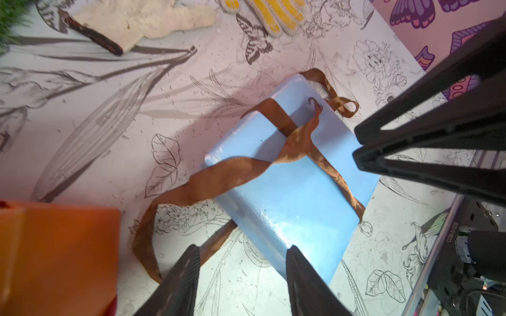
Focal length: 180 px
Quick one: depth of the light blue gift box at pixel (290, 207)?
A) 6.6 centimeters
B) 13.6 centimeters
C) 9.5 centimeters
B) 13.6 centimeters
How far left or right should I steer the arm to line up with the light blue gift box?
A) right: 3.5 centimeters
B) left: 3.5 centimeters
A) right: 3.5 centimeters
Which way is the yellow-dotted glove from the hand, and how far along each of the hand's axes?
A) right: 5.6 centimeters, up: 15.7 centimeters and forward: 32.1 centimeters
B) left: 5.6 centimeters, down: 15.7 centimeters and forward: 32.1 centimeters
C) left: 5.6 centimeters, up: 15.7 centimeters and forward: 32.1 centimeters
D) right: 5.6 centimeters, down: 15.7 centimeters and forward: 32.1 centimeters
A) right: 5.6 centimeters, up: 15.7 centimeters and forward: 32.1 centimeters
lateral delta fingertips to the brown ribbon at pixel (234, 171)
Left: 0.8 centimeters.
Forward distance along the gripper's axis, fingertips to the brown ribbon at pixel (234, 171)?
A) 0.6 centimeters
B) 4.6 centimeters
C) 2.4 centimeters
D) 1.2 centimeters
B) 4.6 centimeters
